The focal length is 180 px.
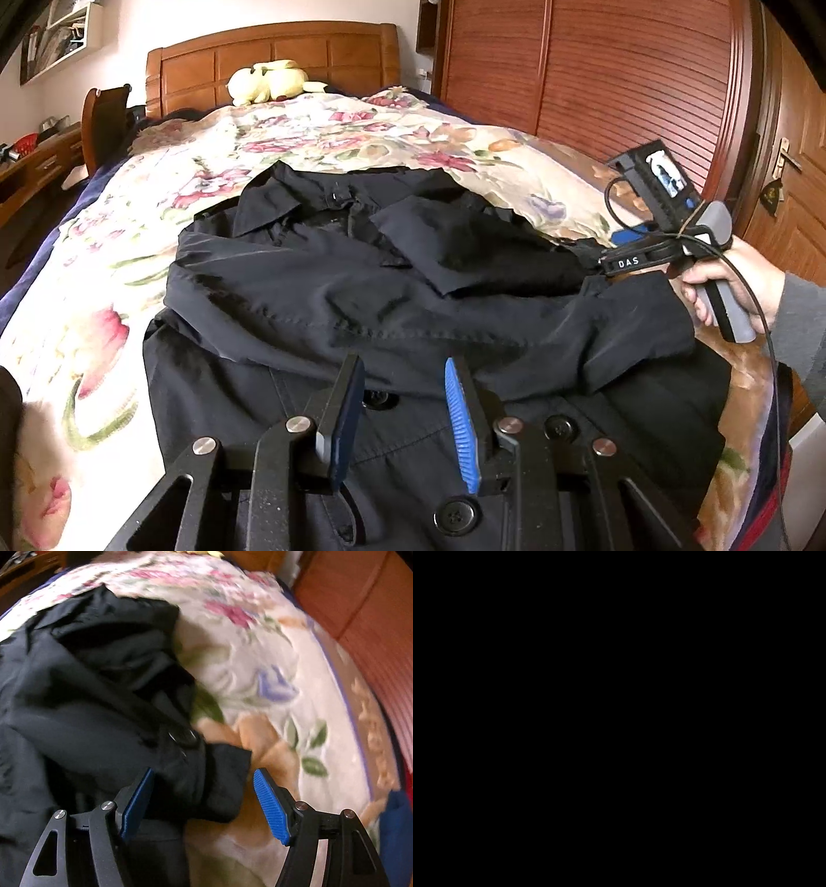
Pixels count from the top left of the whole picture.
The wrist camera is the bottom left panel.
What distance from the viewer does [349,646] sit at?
0.54 metres

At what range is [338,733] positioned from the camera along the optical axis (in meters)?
0.27

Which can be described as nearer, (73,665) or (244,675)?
(73,665)

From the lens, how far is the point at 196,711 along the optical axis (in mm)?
236

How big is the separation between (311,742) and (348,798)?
0.12 meters

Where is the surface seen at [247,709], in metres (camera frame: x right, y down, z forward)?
(0.060, -0.013, 0.264)

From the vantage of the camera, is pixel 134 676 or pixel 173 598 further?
pixel 173 598

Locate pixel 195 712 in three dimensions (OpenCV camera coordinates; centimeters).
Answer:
(-1.4, -0.8, 23.5)

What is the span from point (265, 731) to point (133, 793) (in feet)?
0.69

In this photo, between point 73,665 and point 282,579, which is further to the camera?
point 282,579

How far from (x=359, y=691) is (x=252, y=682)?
0.31m

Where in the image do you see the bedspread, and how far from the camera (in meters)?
[264, 672], 0.329 meters

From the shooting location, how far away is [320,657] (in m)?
0.37

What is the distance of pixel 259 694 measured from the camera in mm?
292

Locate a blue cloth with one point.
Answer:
(397, 831)

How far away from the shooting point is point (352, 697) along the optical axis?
0.32 meters

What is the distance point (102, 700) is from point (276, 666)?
330 millimetres

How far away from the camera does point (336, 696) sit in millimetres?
310

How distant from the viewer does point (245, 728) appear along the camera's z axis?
245mm
